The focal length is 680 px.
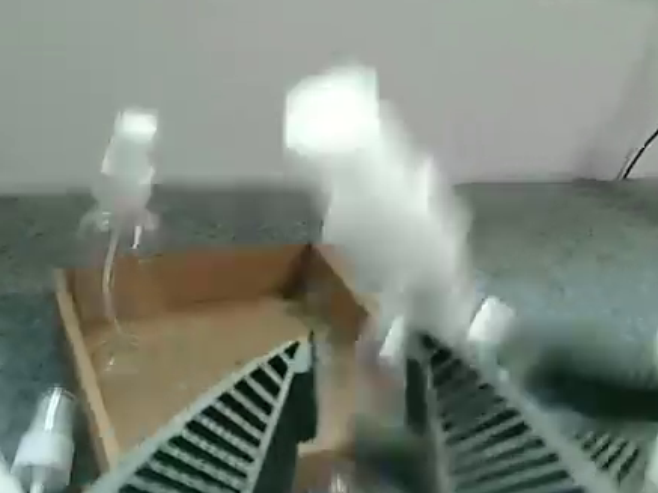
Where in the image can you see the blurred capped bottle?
(371,199)

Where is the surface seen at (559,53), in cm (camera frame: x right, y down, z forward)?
(23.8, -19.9, 69.6)

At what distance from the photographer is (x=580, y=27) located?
2.252 feet

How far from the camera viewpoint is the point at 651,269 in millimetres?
638

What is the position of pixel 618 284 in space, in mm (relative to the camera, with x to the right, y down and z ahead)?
(261, 34, 607)

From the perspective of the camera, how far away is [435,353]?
122 millimetres

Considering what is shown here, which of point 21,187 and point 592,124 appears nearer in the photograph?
point 21,187

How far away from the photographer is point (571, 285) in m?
0.594

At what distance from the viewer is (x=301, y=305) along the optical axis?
0.450 m

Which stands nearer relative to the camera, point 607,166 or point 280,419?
point 280,419

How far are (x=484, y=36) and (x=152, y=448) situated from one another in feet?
2.032

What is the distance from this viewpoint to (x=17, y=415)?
13.08 inches

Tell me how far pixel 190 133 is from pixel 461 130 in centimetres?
28.4

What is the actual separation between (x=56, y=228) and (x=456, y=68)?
0.395m

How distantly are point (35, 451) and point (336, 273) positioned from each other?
20.1 centimetres

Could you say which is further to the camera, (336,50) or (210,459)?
(336,50)

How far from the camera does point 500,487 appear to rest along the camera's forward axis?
0.289 feet

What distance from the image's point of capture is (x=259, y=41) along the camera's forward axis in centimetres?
56.4
